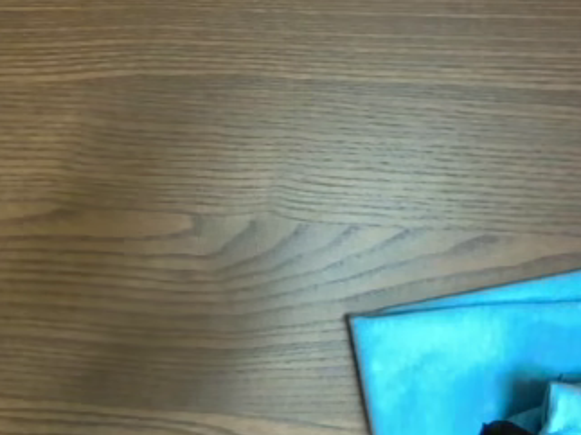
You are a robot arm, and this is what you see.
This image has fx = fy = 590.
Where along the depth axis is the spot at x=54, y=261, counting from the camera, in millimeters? I'd say 351mm.
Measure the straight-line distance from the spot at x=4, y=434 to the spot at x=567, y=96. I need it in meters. Just about 0.410m.
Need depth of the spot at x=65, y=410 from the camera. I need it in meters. About 0.347m from the camera.
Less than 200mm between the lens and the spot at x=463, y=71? No.
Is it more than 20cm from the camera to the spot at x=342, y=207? Yes.
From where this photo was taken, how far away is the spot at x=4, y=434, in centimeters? Looks like 34.2cm.
